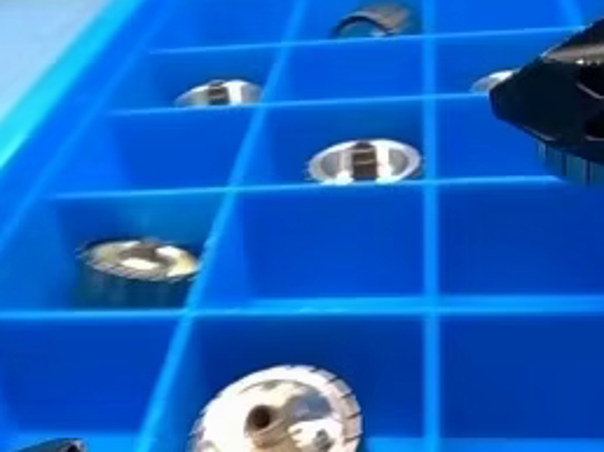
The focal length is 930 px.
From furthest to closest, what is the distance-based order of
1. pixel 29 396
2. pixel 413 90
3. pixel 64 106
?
pixel 413 90, pixel 64 106, pixel 29 396

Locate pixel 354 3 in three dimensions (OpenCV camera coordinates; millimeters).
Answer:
(20, -85, 369)

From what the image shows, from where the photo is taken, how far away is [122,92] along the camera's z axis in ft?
0.993

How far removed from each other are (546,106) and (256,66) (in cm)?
16.4

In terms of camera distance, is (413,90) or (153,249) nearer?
(153,249)

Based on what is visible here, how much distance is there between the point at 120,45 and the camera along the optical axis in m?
0.307

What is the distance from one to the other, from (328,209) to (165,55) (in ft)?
0.400

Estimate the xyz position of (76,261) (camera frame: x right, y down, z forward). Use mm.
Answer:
(-60, 10, 246)

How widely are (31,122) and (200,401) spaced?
0.094 meters

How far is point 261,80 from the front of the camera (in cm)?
33.0

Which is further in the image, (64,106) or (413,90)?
(413,90)

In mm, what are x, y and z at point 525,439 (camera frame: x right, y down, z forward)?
(49, 46, 198)

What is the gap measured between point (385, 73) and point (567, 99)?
0.492 ft

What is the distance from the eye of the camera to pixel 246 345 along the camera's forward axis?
0.195m

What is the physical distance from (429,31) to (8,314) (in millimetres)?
205

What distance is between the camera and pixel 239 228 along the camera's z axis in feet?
0.782

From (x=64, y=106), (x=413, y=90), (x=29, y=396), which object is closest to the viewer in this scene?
(x=29, y=396)

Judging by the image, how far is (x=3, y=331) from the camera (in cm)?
20.1

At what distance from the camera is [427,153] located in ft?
0.836

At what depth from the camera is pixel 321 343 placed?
7.62 inches

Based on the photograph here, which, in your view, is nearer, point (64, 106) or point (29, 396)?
point (29, 396)

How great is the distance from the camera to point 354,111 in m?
0.281

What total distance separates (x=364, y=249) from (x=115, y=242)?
64 mm
